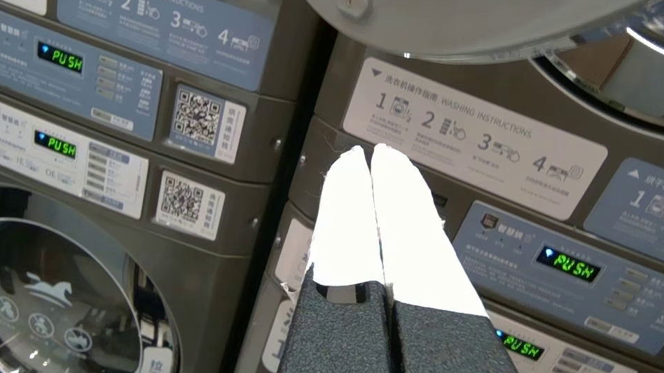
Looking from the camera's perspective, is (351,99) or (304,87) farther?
(304,87)

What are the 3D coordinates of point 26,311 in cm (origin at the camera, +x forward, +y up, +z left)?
(84.4, -23.2, 56.7)

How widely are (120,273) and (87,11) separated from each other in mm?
412

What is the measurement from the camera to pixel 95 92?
2.064 ft

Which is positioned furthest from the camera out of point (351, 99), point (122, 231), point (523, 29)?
point (122, 231)

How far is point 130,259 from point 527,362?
2.013 feet

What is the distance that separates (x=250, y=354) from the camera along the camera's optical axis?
0.756m

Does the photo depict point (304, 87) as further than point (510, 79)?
Yes

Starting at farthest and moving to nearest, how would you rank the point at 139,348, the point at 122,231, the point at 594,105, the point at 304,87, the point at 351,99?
1. the point at 139,348
2. the point at 122,231
3. the point at 304,87
4. the point at 351,99
5. the point at 594,105

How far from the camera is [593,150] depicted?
0.486m

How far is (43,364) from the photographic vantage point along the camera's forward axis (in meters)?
0.891

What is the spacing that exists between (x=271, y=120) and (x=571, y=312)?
0.453 m

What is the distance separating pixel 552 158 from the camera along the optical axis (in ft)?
1.640

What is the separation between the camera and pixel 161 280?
745mm

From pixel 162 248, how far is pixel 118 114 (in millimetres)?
218

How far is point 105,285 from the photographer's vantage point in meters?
0.783

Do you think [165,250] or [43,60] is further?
[165,250]

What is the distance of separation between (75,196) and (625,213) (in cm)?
75.1

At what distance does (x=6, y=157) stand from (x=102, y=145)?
7.04 inches

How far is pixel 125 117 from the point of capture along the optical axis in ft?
2.085

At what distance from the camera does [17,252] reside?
80.3 centimetres

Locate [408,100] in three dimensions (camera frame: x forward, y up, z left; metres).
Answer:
(0.526, 0.100, -0.089)

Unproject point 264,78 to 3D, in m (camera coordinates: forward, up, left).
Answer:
(0.587, 0.140, 0.087)
